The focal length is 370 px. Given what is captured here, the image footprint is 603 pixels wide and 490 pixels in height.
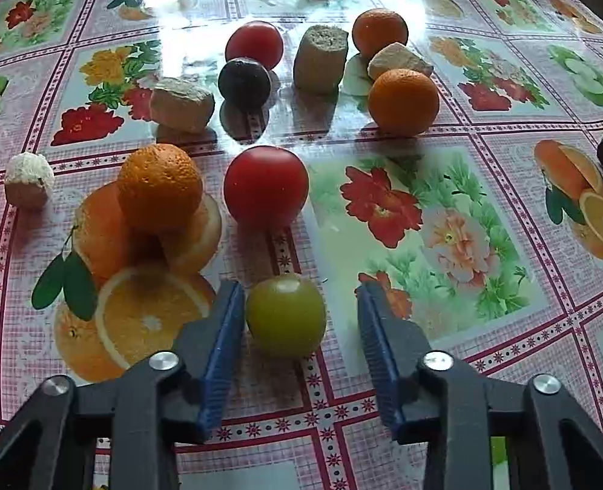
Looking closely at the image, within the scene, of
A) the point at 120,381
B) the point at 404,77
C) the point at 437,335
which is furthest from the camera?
the point at 404,77

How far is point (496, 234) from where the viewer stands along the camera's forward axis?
160 millimetres

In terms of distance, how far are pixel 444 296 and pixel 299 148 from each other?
0.308 feet

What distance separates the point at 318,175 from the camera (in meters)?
0.165

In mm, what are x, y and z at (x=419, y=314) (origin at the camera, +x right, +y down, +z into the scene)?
(45, 27, 137)

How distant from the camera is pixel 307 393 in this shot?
0.119 metres

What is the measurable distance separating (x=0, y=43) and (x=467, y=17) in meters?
0.422

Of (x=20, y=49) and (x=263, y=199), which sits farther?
(x=20, y=49)

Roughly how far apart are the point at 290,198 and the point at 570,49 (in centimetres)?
35.8

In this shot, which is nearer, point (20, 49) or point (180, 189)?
point (180, 189)

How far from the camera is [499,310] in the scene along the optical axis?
0.140 metres

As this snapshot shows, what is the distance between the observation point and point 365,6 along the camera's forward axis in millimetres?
257

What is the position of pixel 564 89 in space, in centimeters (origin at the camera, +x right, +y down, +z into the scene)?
(22.4, -12.2, 23.7)

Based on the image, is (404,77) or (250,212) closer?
(250,212)

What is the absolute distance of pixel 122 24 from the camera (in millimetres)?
215

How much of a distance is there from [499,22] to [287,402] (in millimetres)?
370

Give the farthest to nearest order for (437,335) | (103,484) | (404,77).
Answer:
(404,77) → (437,335) → (103,484)

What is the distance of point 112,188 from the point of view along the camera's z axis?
0.149 meters

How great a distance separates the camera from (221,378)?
0.087 metres

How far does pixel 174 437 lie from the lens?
0.070 meters

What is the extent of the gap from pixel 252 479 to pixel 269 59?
0.629 feet

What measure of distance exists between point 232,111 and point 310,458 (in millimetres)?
160

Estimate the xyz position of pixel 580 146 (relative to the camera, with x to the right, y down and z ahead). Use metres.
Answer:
(0.201, -0.062, 0.205)
